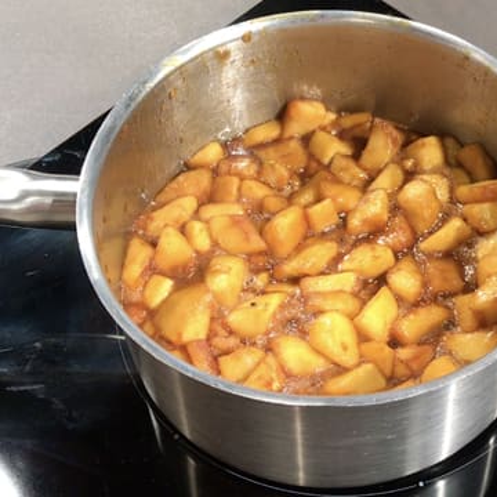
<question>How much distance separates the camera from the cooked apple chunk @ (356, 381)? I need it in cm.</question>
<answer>49</answer>
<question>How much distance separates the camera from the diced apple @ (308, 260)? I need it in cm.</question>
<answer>53</answer>
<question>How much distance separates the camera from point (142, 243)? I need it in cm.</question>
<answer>54</answer>
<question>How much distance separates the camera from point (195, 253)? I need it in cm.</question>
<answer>54</answer>
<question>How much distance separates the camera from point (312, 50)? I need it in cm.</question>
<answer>57</answer>
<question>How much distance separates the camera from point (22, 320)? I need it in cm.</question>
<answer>54</answer>
